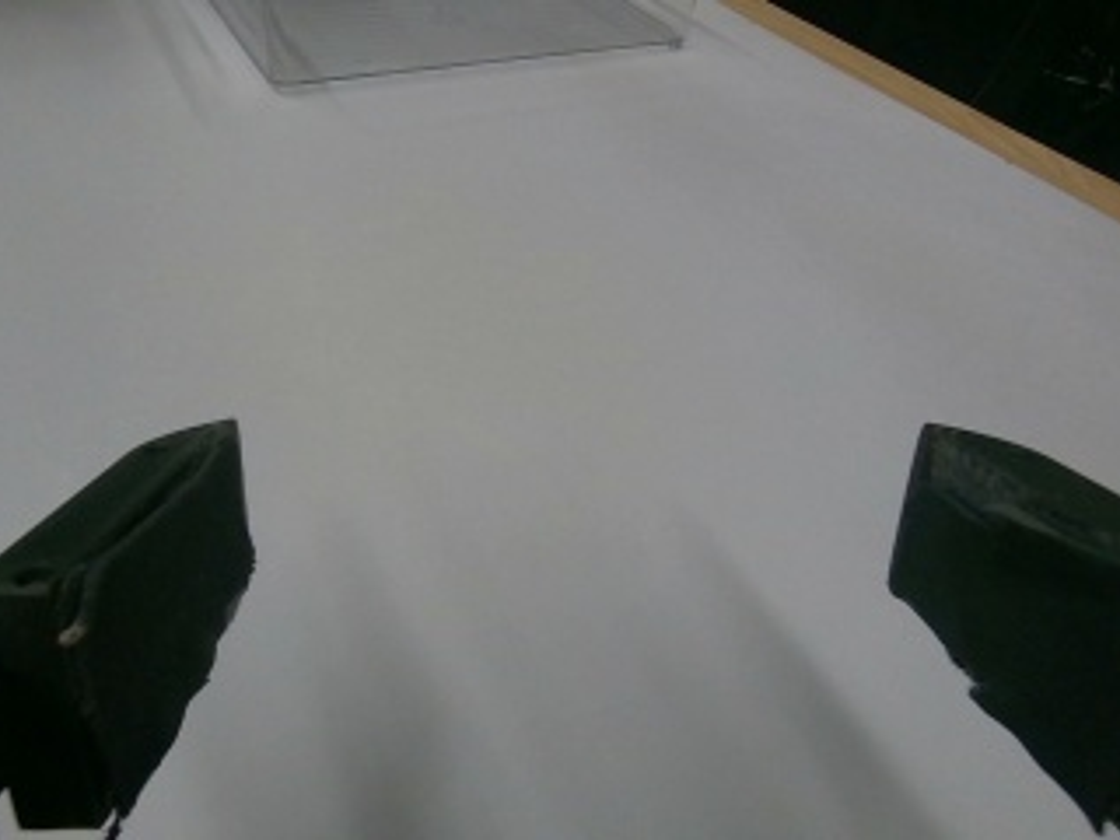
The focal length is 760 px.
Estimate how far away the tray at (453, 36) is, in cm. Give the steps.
True size ≈ 24.9 cm
Edges: (243, 43), (680, 43)
Size in the image = 680 - 243 = 437 px
Distance = focal length * true size / size in the image = 760 * 24.9 / 437 = 43.3 cm
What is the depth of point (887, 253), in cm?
31.4
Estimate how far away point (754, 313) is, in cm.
27.5
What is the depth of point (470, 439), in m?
0.220
